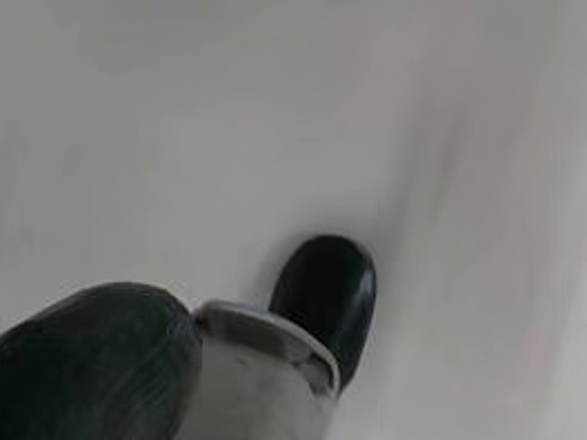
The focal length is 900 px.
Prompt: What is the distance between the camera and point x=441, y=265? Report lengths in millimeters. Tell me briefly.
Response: 634 mm or so.

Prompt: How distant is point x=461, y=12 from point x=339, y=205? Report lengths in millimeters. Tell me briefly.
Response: They're about 162 mm apart.

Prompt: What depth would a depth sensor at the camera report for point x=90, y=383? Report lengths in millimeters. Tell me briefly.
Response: Roughly 77 mm.

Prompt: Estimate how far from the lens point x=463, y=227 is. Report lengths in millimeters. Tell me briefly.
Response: Close to 633 mm.

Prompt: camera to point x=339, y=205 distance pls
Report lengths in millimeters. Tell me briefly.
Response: 634 mm.

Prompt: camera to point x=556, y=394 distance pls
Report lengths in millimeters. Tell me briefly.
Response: Maybe 634 mm.

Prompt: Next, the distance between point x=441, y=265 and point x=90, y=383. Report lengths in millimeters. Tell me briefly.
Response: I get 571 mm.

